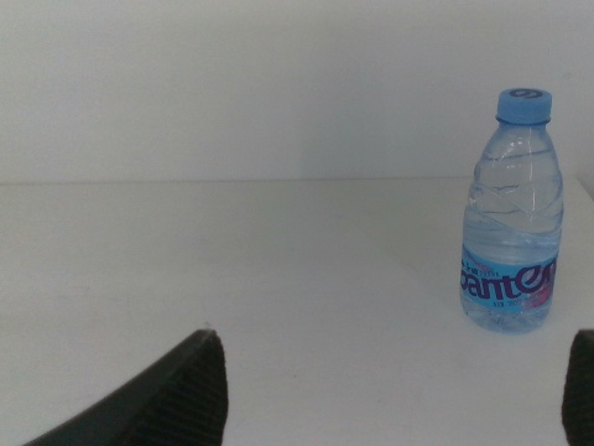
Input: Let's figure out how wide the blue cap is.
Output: 1.2 inches
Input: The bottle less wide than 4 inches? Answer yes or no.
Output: yes
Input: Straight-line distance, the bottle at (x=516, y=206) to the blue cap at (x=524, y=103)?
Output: 2.6 inches
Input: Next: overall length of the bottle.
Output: 6.5 inches
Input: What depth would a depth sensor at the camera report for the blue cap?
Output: 13.3 inches
